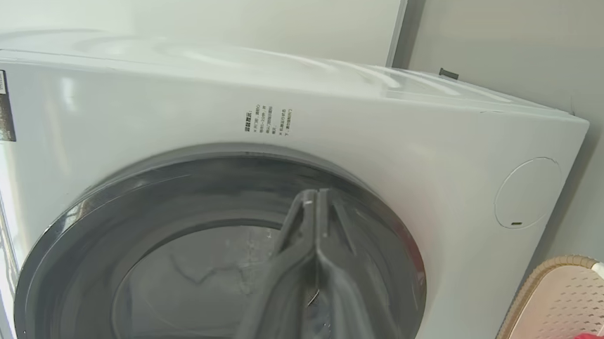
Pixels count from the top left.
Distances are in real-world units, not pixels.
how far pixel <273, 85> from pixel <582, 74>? 0.470 metres
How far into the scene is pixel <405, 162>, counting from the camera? 0.411 metres
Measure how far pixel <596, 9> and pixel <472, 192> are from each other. 0.334 metres
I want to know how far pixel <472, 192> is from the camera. 0.441 metres
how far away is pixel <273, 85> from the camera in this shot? 0.363 metres
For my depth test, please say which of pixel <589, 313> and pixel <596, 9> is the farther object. pixel <596, 9>
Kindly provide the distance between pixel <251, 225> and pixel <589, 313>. 0.421 metres
